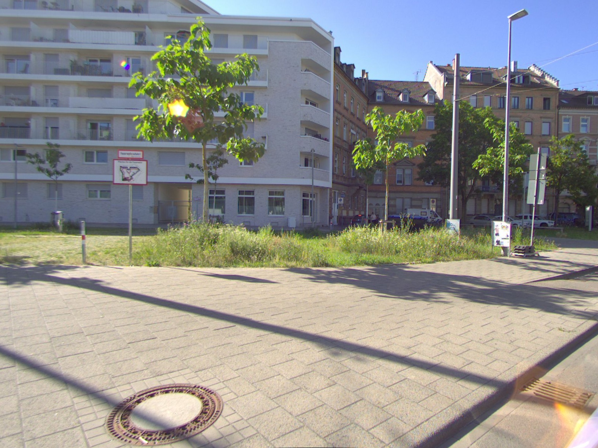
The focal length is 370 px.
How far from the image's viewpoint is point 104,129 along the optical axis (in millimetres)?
33693

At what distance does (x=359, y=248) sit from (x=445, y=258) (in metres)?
2.73

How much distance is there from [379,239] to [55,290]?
9.05 metres

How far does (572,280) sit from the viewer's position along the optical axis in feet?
29.1

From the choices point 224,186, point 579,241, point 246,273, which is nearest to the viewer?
point 246,273

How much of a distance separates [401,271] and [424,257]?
2.70m

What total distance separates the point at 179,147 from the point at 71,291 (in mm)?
30119

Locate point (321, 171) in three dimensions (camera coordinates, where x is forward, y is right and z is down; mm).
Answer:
(35548, 2150, -4863)

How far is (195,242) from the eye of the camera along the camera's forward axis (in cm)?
1075

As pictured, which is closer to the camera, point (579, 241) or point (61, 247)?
point (61, 247)

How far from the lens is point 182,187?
41.3 m

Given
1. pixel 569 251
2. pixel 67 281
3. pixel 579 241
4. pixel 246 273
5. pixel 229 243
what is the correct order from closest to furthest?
pixel 67 281 → pixel 246 273 → pixel 229 243 → pixel 569 251 → pixel 579 241

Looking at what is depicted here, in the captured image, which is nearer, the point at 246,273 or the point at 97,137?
the point at 246,273

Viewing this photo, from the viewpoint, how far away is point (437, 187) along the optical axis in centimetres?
4912

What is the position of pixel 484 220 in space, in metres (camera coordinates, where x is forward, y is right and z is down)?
(37.30, 19.11, -0.36)

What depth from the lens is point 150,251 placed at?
9.79m

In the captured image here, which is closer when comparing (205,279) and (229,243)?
(205,279)

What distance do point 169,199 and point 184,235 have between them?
2962 cm

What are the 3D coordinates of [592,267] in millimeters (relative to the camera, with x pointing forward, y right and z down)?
(10943, 8974, 1290)

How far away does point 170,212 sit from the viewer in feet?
118

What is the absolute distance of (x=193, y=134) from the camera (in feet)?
33.7

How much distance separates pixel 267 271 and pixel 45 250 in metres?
7.42

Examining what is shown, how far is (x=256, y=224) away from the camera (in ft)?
114
